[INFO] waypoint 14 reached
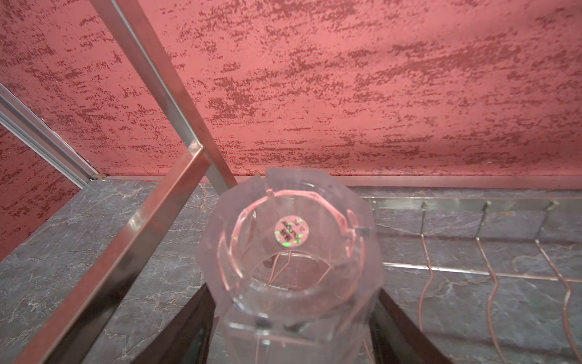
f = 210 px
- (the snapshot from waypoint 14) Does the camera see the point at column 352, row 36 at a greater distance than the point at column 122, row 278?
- yes
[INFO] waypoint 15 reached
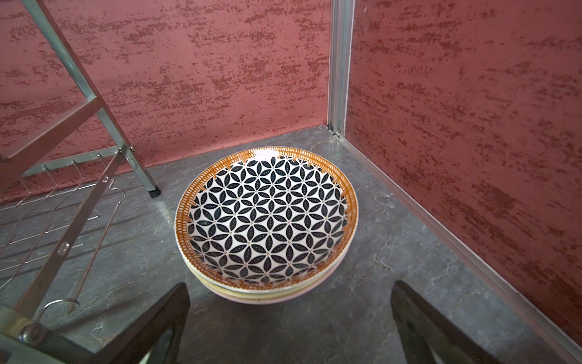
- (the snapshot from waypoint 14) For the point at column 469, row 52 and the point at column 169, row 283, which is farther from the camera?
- It would be the point at column 169, row 283.
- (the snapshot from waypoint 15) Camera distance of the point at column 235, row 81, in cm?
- I'd estimate 40.2 centimetres.
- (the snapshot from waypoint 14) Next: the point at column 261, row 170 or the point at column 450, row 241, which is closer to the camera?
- the point at column 450, row 241
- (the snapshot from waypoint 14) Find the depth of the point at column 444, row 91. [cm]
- That's 20.4 centimetres.
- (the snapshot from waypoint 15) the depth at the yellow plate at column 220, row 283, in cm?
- 16.8 centimetres or so.
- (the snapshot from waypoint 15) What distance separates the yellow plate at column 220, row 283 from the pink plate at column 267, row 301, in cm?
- Approximately 4.1 centimetres.
